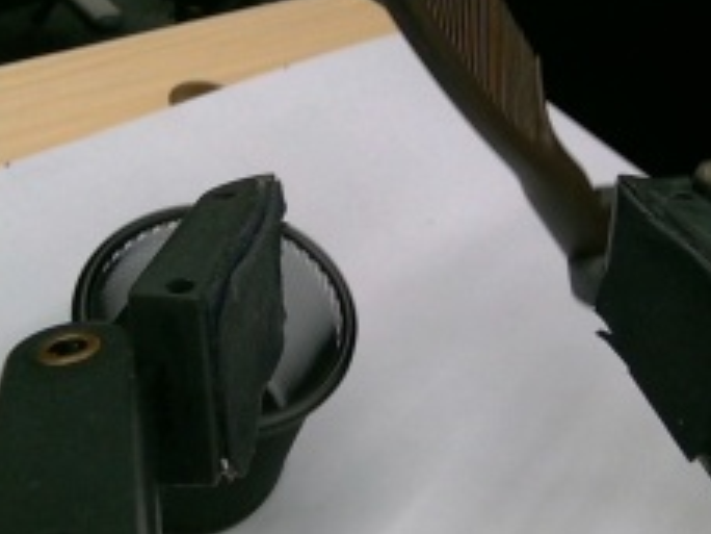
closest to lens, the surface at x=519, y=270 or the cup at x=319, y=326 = cup at x=319, y=326
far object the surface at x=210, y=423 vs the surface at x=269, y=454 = surface at x=269, y=454
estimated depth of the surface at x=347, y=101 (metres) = 0.48
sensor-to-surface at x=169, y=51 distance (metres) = 0.50
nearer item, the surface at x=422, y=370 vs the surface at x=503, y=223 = surface at x=422, y=370
